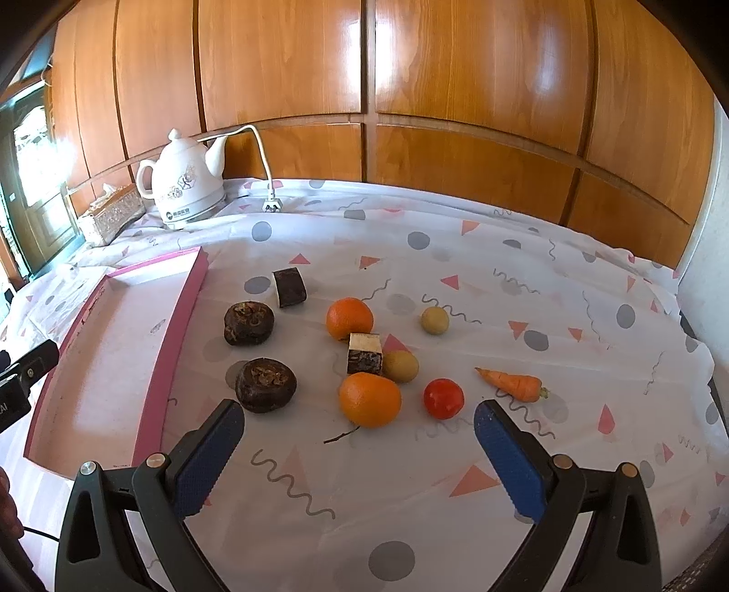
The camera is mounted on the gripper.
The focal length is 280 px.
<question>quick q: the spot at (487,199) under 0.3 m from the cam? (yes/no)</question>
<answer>No.</answer>
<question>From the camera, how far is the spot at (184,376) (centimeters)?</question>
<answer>Around 20.6 cm.</answer>
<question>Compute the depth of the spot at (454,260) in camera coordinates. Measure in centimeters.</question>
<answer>Around 34.1 cm.</answer>
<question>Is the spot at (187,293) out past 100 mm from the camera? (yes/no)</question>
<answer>Yes.</answer>
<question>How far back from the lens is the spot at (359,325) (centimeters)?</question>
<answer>Around 22.4 cm.</answer>
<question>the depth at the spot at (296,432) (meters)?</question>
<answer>Around 0.179 m.</answer>
